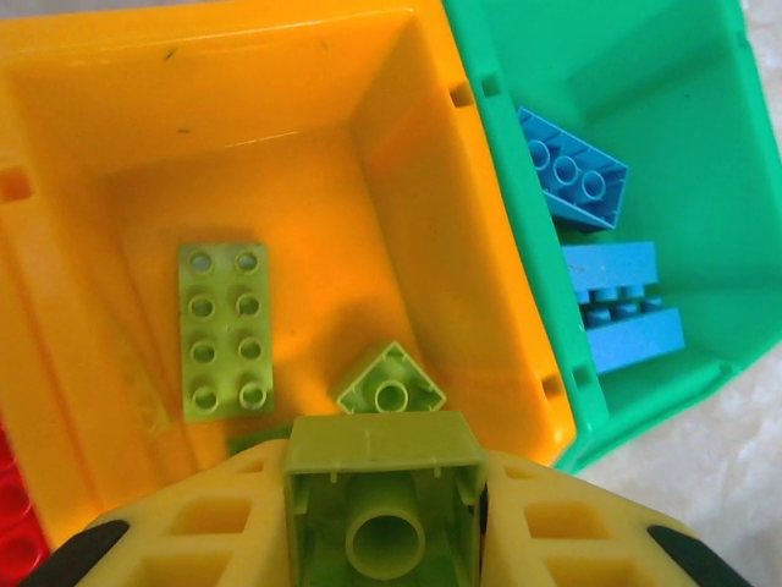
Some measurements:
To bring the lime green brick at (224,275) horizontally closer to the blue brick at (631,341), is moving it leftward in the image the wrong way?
yes

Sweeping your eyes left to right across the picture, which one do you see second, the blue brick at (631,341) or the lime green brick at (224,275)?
the blue brick

